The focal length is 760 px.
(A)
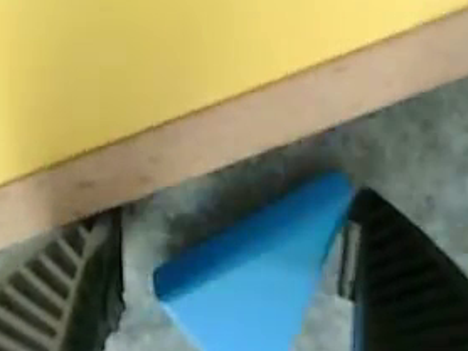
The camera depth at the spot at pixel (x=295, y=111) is 111 mm.
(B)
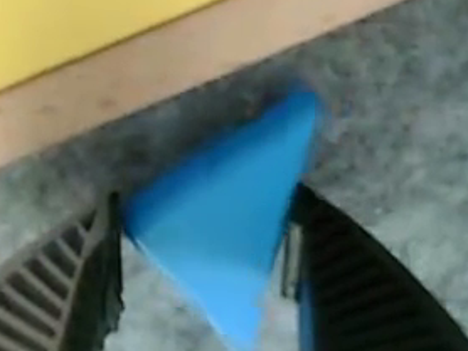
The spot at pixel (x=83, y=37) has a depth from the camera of 100 mm.
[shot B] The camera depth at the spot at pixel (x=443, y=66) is 119 mm.
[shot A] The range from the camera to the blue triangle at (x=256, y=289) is 122 mm.
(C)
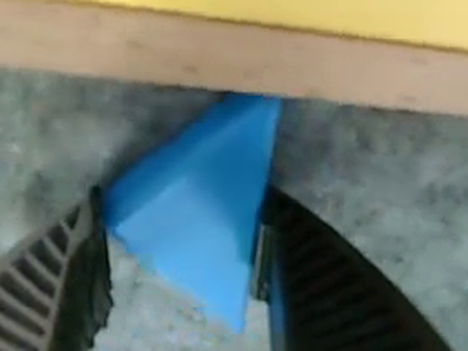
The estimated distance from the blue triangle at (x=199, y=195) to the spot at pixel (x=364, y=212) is 32 mm.
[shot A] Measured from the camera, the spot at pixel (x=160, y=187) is 114 mm away.
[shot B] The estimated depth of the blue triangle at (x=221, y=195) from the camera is 113 mm.
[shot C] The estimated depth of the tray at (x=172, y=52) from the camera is 96 mm.
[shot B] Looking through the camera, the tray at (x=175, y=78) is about 106 mm away.
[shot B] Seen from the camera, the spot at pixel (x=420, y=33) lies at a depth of 116 mm.
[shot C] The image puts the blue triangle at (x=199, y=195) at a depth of 114 mm.
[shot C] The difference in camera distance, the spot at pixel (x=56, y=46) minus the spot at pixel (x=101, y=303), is -23 mm.
